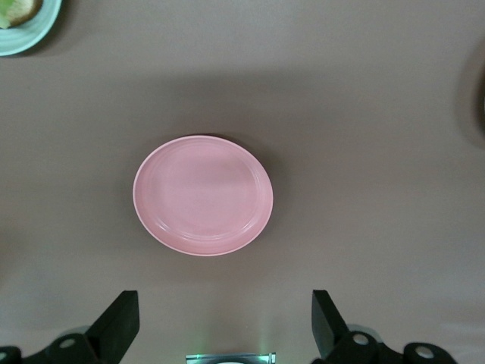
To push the light blue plate at (19, 38) off the farther of the photo's left and right edges, which side of it do I poke, right or left? Answer: Left
After mirroring the image top-to-bottom, is the light blue plate at (19, 38) on the left or right side? Answer: Left
